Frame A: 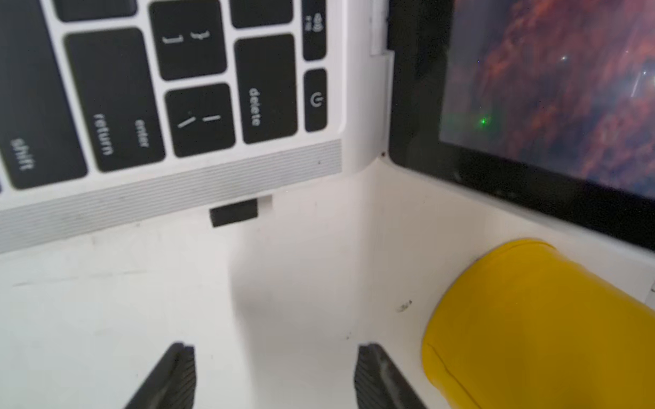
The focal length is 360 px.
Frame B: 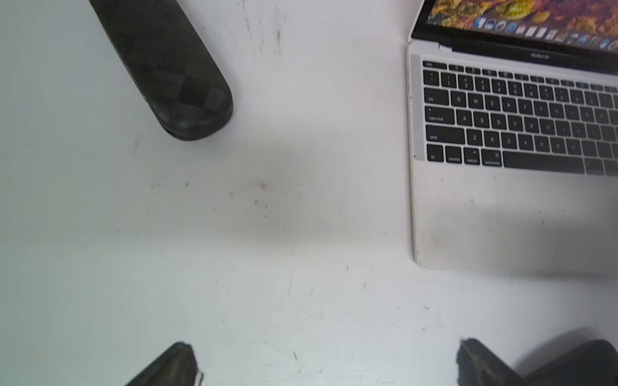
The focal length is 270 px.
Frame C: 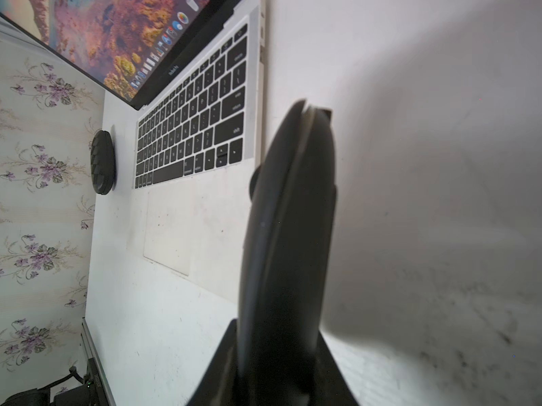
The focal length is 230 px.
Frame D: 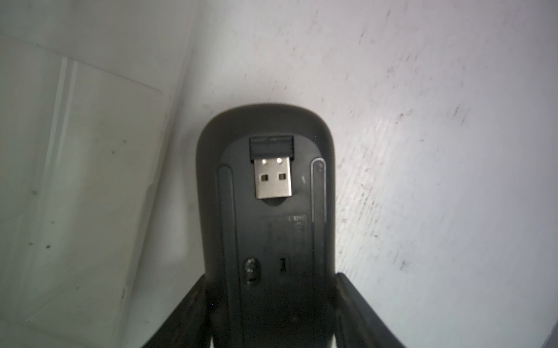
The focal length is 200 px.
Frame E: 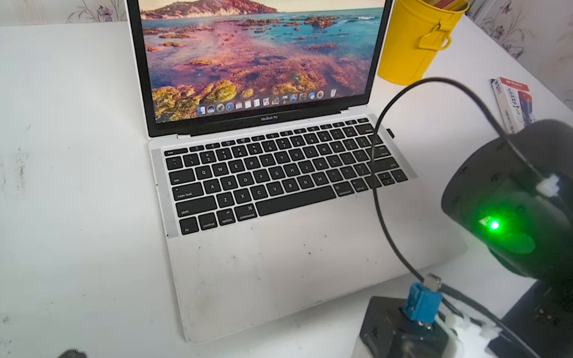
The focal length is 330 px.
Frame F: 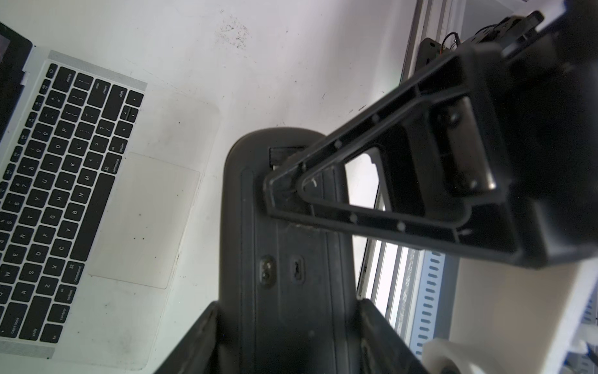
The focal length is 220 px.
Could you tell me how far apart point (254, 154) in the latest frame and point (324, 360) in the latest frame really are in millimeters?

76

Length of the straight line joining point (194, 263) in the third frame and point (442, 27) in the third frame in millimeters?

222

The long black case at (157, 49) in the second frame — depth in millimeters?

219

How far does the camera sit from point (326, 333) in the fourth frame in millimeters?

75

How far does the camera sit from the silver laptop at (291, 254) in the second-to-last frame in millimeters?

323

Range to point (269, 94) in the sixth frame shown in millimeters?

310

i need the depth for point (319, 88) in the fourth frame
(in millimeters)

99

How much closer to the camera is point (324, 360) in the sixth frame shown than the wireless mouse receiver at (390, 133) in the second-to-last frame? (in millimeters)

378

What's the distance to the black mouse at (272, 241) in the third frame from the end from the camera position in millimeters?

70

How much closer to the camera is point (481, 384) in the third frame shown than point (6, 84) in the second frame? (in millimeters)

163

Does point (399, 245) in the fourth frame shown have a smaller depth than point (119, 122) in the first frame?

No.

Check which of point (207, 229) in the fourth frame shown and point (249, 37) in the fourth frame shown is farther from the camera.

point (249, 37) in the fourth frame shown

